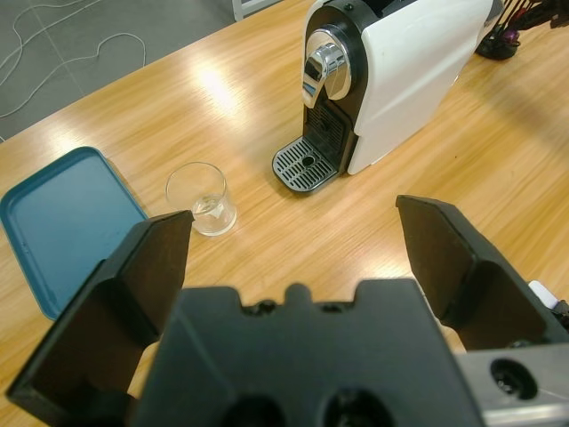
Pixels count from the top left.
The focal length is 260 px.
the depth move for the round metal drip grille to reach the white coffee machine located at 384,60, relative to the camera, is closer
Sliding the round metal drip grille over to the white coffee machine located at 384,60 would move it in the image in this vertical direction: up.
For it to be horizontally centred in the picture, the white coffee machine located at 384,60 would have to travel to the left.
